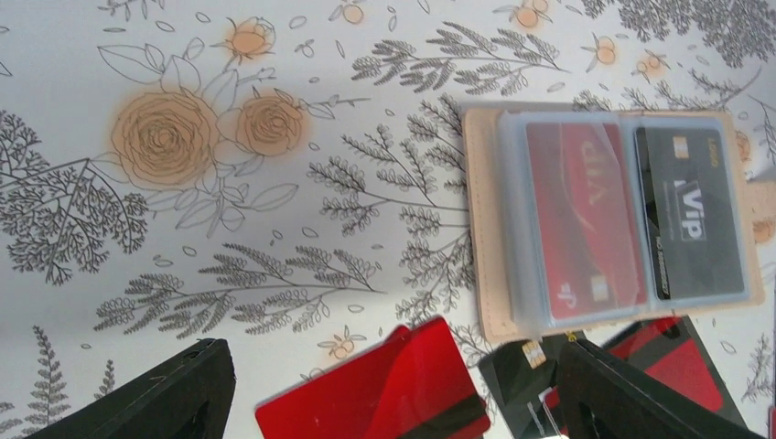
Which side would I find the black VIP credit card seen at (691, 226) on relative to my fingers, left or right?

Right.

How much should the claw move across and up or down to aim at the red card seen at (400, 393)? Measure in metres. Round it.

Right: 0.00 m and down: 0.06 m.

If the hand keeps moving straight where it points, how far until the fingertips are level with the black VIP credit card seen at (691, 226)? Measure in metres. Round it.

0.11 m.

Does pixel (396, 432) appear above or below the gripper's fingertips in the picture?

Below.

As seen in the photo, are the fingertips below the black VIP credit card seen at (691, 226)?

Yes.

